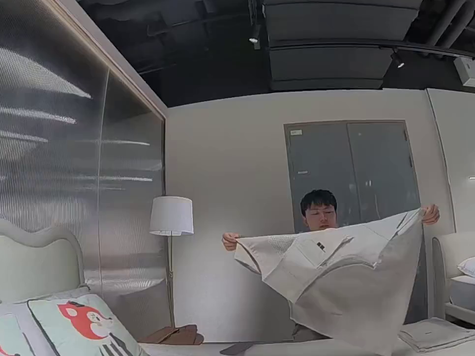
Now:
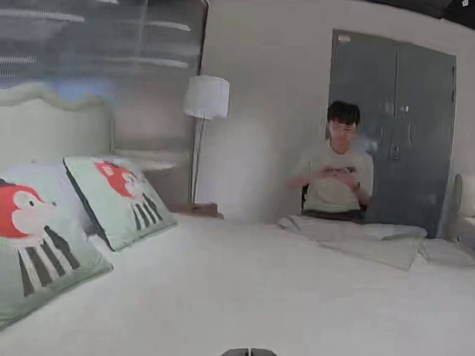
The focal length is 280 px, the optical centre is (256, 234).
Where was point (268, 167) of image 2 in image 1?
[244, 275]
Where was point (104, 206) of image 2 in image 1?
[69, 352]
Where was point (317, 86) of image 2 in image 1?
[279, 186]
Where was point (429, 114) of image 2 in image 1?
[392, 186]
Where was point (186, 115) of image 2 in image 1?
[154, 235]
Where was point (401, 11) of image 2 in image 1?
[345, 91]
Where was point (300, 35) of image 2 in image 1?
[255, 137]
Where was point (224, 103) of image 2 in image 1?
[189, 221]
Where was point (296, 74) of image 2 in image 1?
[257, 178]
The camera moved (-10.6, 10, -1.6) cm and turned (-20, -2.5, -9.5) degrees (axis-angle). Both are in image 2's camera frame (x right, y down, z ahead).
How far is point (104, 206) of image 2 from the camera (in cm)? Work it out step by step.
In image 1: (69, 352)
Lens distortion: too large to triangulate
Estimated depth: about 90.6 cm
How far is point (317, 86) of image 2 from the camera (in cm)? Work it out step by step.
In image 1: (279, 186)
Lens distortion: too large to triangulate
Estimated depth: about 257.3 cm
